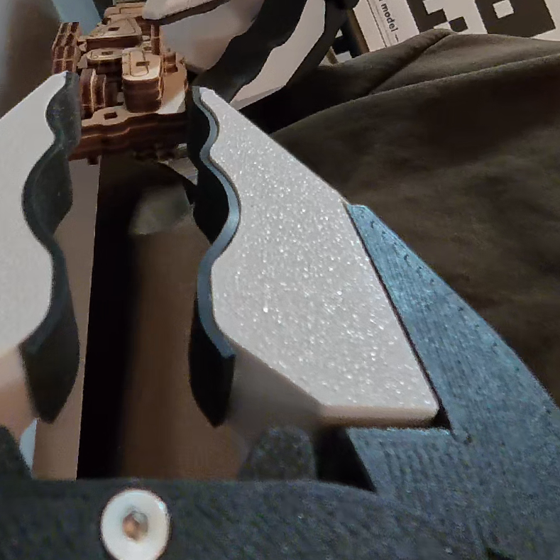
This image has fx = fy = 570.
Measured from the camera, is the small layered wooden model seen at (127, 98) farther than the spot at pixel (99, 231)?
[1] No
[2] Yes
[1]

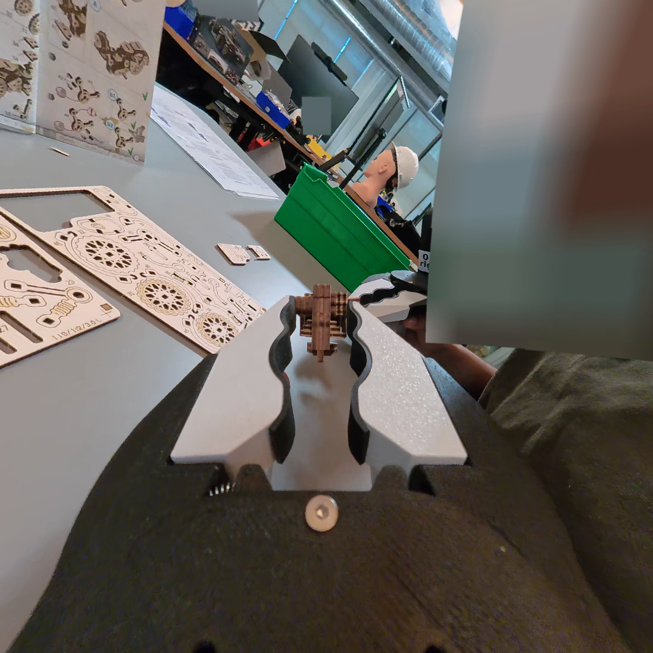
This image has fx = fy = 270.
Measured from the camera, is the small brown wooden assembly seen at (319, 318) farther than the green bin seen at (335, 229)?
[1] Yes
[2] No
[2]

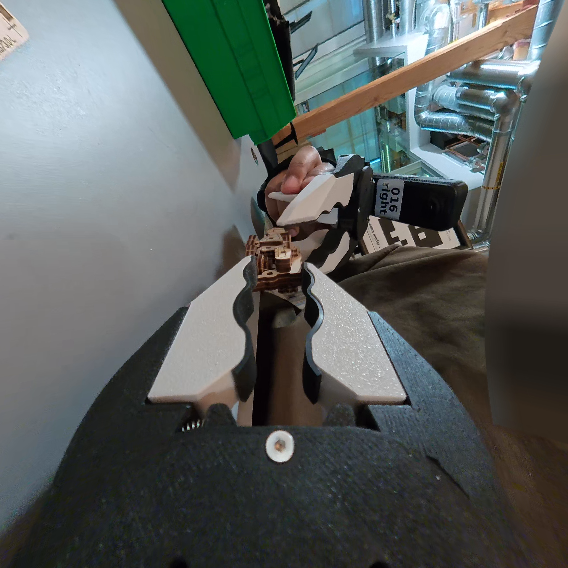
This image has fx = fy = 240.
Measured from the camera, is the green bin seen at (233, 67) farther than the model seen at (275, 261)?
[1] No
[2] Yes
[2]

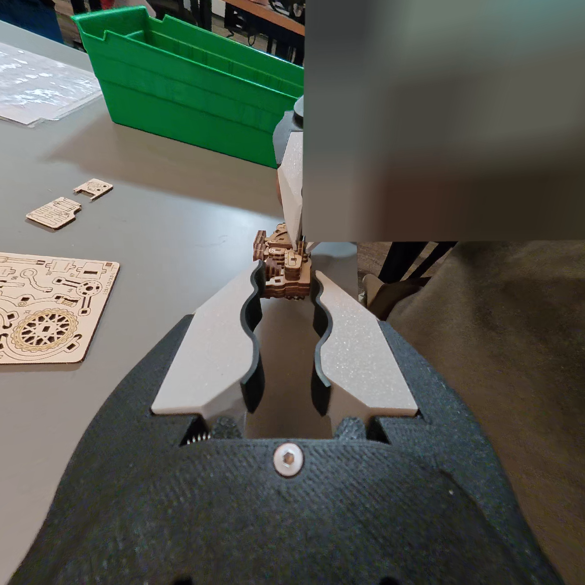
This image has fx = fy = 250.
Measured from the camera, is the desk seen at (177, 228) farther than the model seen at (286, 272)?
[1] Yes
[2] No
[1]

